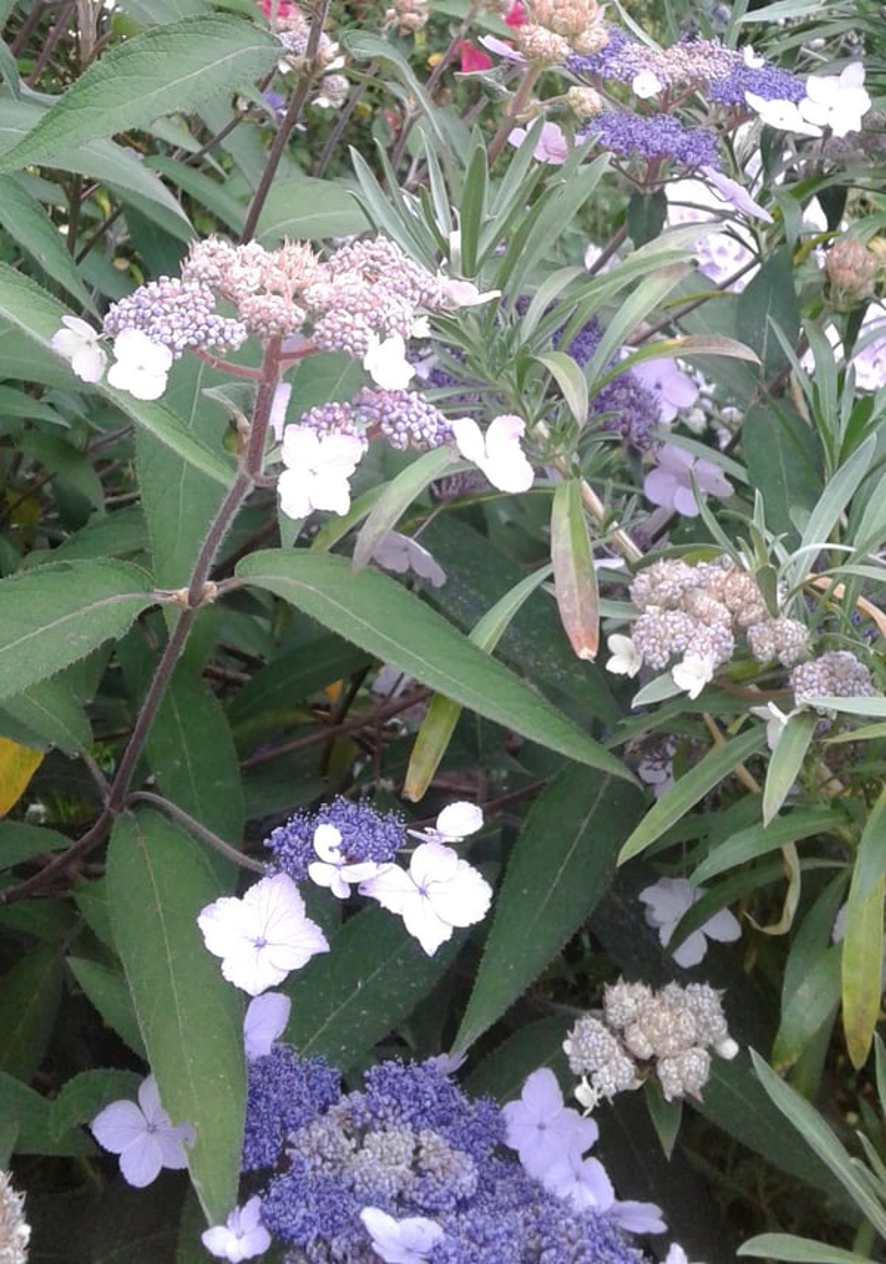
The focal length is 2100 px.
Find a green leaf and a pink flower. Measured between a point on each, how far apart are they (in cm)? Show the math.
Green leaf: at (182, 995), depth ≈ 58.0 cm
Pink flower: at (142, 1136), depth ≈ 60.0 cm
Difference in the image plane ≈ 4.6 cm
Depth difference = 60.0 - 58.0 = 2.0 cm
Straight-line distance = √(difference in the image plane² + depth difference²) = √(4.6² + 2.0²) = 5.0 cm
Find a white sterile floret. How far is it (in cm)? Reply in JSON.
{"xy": [431, 894], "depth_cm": 58.5}
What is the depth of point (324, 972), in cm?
66.6
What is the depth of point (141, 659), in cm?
75.1
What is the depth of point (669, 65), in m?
0.714
